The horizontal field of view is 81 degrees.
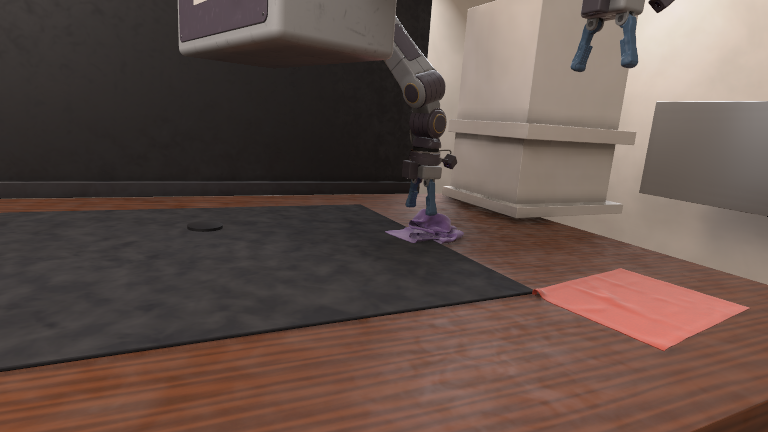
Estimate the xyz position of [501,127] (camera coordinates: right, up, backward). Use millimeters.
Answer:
(325, 245, -1236)

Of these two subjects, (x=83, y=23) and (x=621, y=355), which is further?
(x=83, y=23)

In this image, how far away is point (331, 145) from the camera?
1407 mm

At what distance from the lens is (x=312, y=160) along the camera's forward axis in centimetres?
139.1

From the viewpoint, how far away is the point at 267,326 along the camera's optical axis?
509 mm

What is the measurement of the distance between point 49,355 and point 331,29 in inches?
16.56

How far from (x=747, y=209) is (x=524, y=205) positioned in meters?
1.037

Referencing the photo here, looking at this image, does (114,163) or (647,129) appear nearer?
(114,163)

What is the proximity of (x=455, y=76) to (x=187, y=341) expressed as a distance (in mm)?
2735

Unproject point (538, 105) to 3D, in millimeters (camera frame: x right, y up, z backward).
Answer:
(414, 296, -1198)

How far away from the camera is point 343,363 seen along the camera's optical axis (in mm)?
453

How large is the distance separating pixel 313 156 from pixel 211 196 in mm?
324

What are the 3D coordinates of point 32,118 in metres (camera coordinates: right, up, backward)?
(-0.838, 0.232, -1.066)

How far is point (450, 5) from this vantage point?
278.0 cm

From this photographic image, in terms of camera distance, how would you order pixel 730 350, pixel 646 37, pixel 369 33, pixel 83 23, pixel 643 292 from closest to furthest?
1. pixel 369 33
2. pixel 730 350
3. pixel 643 292
4. pixel 83 23
5. pixel 646 37

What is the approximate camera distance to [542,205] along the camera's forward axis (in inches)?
49.23

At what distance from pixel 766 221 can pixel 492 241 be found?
5.225 ft

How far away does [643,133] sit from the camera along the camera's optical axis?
229.8cm

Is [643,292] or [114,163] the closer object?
[643,292]

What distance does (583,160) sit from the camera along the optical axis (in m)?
1.319

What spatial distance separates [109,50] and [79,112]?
0.557 feet

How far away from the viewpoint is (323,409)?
380mm

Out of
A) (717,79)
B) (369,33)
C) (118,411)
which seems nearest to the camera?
(118,411)
